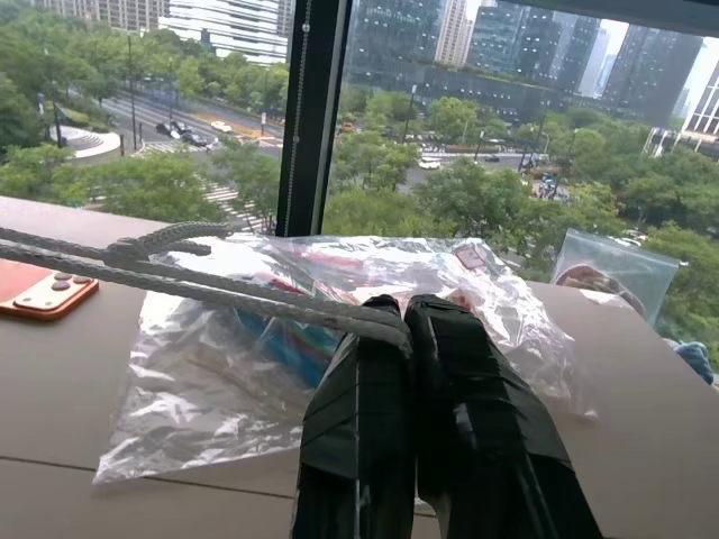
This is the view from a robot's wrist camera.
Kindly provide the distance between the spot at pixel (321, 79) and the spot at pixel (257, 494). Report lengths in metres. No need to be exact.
0.71 metres
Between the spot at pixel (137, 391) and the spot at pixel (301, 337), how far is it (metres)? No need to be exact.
0.12 metres
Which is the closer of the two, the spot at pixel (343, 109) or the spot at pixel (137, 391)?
the spot at pixel (137, 391)
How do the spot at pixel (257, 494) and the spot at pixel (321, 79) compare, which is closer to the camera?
the spot at pixel (257, 494)
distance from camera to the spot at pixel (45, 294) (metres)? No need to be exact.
0.40 metres
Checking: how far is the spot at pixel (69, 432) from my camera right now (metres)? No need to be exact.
0.28 metres
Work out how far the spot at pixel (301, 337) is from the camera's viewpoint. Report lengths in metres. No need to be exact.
0.35 metres
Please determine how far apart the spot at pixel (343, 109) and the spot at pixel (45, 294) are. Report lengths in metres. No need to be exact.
0.64 metres
